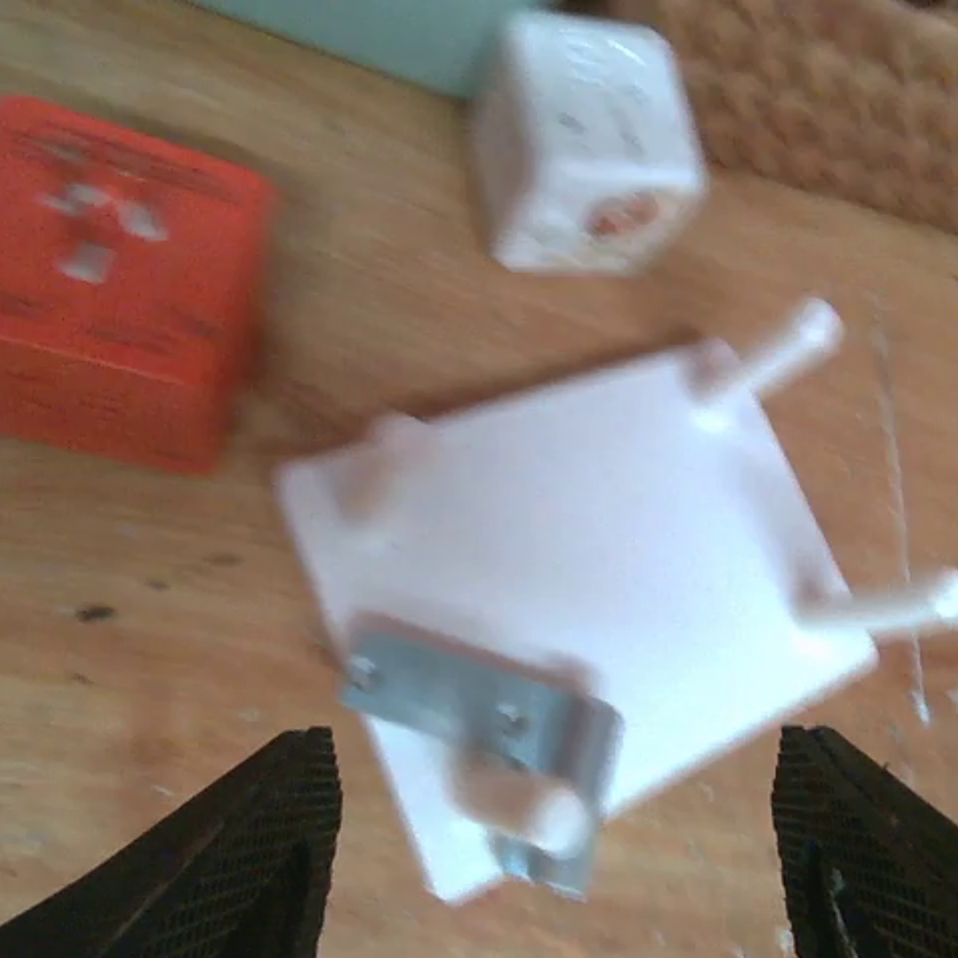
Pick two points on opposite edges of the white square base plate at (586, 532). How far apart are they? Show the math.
True span ≈ 12.2 cm
Edges: (491, 403), (669, 782)
Span in the image = sqrt((669 - 491)^2 + (782 - 403)^2) = 419 px
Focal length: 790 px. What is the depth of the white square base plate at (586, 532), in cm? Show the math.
Depth = focal length * true span / span in the image = 790 * 12.2 / 419 = 23.0 cm
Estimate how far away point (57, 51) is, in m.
0.238
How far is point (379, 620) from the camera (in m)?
0.207
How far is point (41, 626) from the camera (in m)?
0.193
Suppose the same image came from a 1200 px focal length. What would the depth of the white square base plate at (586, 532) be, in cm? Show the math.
Depth = focal length * true span / span in the image = 1200 * 12.2 / 419 = 34.9 cm
